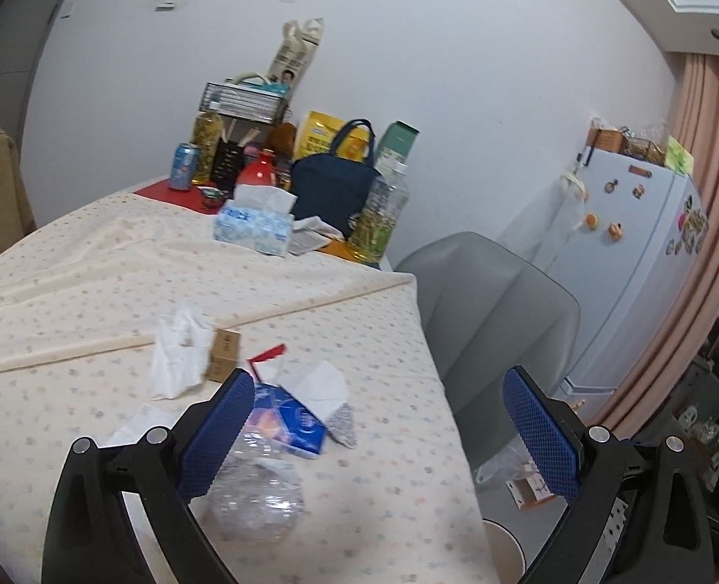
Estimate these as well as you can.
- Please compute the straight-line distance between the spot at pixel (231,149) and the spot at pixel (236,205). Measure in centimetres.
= 40.7
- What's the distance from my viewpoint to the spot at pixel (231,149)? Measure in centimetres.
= 78.2
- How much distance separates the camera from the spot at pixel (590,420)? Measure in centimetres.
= 106.6
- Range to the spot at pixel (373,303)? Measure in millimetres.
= 542
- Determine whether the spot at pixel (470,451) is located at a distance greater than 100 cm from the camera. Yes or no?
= no
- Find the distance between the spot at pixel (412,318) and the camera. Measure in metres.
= 0.555
